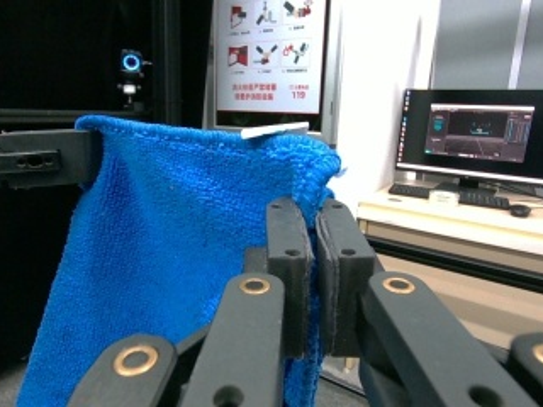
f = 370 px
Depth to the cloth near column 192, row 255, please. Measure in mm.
165 mm.
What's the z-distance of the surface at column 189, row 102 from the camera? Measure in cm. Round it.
155 cm.
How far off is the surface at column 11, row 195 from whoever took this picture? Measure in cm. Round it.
126 cm.
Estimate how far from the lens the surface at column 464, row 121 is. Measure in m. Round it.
1.49 m.
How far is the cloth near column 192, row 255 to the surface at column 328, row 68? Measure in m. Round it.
1.27 m.
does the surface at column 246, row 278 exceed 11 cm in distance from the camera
No.
